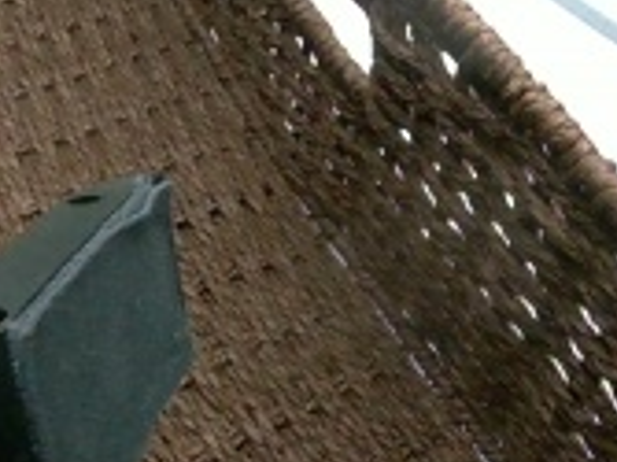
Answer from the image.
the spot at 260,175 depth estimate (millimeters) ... 283
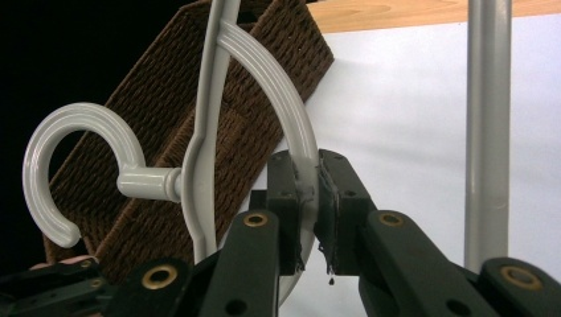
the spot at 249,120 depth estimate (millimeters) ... 312
